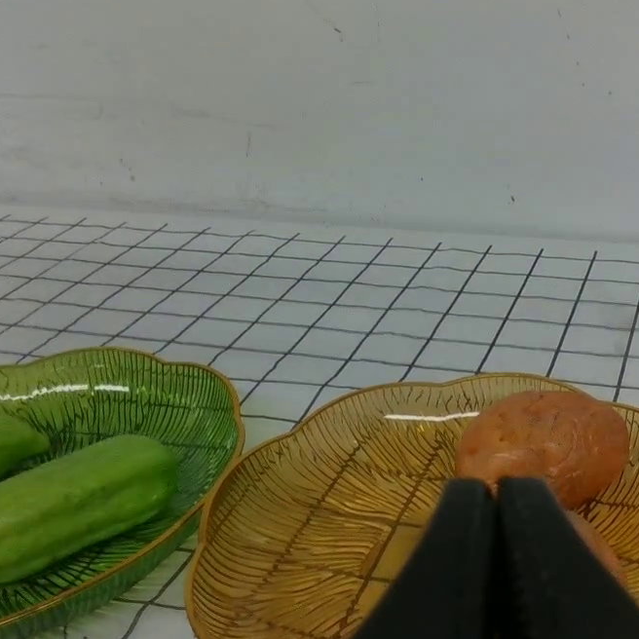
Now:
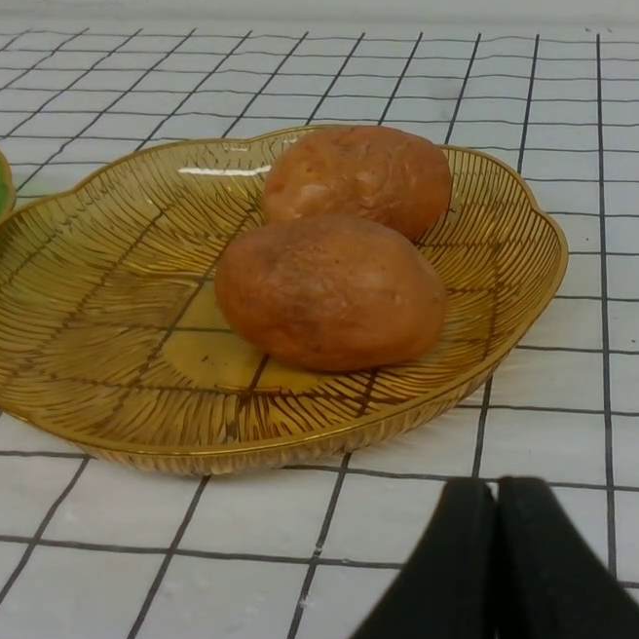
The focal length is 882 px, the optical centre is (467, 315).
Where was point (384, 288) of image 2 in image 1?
hidden
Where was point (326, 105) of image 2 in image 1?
[507, 330]
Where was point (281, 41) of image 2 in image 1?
[466, 255]
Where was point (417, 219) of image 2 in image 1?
[596, 485]
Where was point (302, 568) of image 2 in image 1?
out of view
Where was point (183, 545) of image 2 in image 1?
out of view
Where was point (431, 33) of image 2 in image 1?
[605, 252]
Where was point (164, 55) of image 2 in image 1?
[364, 266]
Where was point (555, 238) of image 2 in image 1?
out of view
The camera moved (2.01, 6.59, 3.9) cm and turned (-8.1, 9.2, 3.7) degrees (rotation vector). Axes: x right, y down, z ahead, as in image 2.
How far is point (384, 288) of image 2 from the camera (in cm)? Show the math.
In image 1: hidden, so can't triangulate
Depth ≈ 33.1 cm
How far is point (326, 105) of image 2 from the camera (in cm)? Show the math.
In image 1: (507, 330)
Lens distortion: small
Without the rotation = (507, 330) rotated by (8.1, -9.2, -3.7) degrees = (361, 206)
Parallax in y = 206 - 105 = 101 px
Pixels from centre = 206 - 315 = -109 px
Depth = (focal length × move down - pixels from centre × move ahead) / parallax = (882 × 6.59 - (-109) × 3.9) / 101 = (5812.38 - (-425.1)) / 101 = 6237.48 / 101 = 61.8 cm
